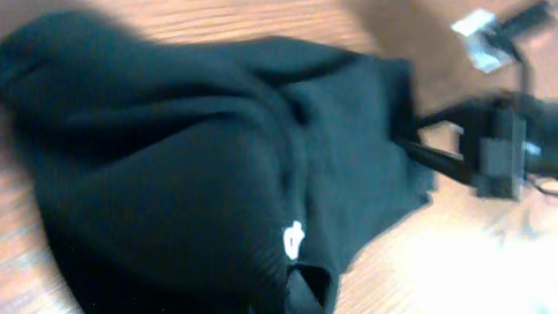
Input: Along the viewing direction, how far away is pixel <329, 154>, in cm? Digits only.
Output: 30.3
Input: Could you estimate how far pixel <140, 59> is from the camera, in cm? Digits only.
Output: 23.3
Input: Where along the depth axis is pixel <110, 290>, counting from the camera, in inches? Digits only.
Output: 7.7
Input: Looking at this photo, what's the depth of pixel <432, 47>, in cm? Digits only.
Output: 43.3
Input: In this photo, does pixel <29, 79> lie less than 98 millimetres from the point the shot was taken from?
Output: no
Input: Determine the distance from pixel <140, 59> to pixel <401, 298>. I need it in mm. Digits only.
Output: 288
